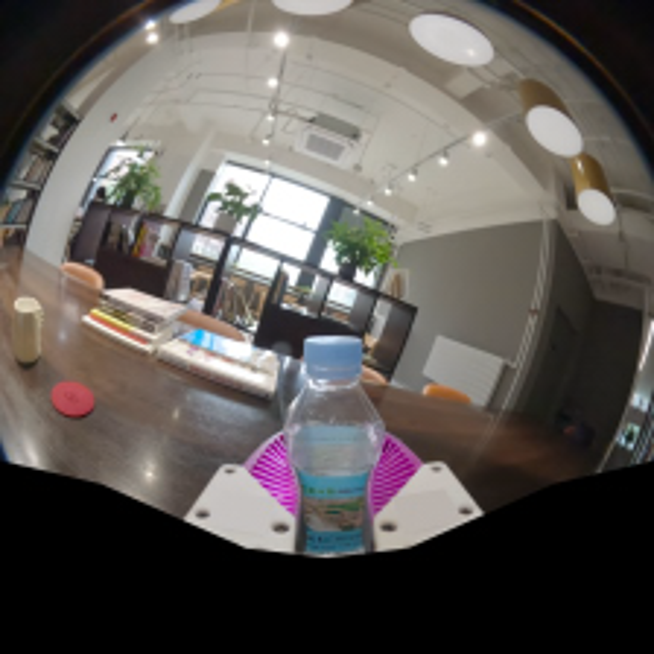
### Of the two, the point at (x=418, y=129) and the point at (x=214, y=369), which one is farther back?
point at (x=418, y=129)

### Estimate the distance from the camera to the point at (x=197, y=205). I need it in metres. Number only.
5.20

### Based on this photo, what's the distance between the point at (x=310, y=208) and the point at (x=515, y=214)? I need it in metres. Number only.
4.70

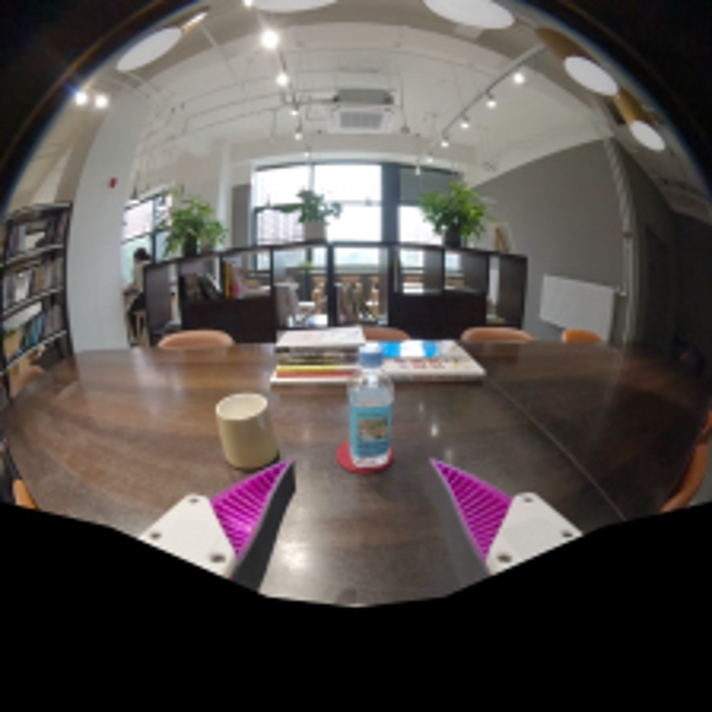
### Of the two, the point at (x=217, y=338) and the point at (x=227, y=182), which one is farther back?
point at (x=227, y=182)

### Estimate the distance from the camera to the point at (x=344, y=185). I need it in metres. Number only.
5.45

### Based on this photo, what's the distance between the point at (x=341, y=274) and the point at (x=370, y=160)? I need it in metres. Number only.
2.88

